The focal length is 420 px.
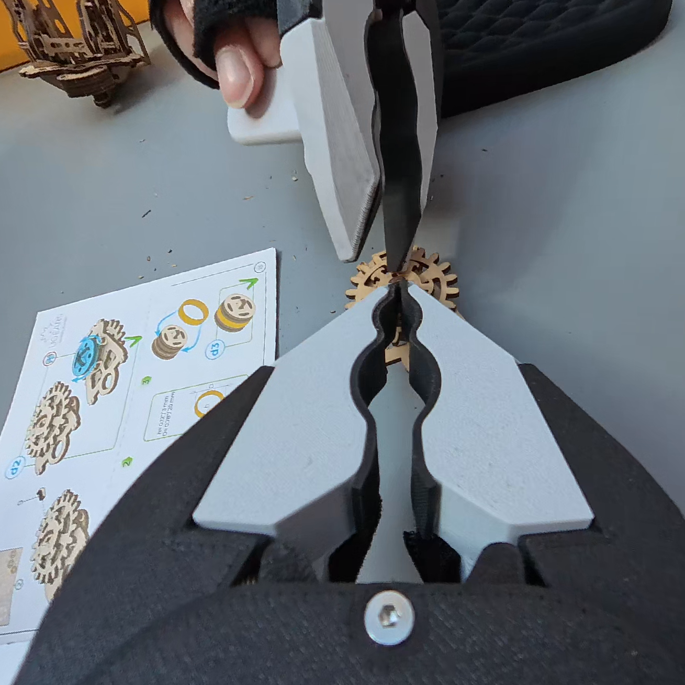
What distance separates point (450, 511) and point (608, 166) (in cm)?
17.9

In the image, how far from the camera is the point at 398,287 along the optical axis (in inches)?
5.22

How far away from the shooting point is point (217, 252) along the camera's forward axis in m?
0.234

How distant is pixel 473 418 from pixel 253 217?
190mm

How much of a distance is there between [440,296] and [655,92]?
0.153m

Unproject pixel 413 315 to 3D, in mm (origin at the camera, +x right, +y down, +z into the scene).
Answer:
(21, -8, 119)

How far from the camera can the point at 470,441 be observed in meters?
0.075

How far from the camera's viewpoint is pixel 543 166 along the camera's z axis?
0.600 ft

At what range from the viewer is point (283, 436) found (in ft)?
0.269

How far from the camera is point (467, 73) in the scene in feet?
0.656

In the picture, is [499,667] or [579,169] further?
[579,169]

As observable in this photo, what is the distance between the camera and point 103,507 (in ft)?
0.622

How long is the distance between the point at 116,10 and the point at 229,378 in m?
0.297

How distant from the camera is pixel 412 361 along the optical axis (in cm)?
10.6

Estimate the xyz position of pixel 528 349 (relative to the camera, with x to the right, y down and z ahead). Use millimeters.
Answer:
(72, 3, 153)

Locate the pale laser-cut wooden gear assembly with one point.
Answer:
(435,284)
